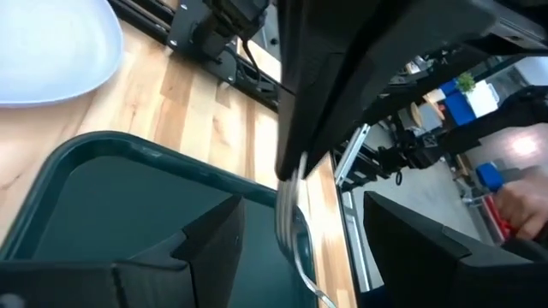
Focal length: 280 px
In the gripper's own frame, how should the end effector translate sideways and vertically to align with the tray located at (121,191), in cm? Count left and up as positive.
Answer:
(17.6, -7.9)
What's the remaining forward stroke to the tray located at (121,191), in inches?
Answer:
6.5
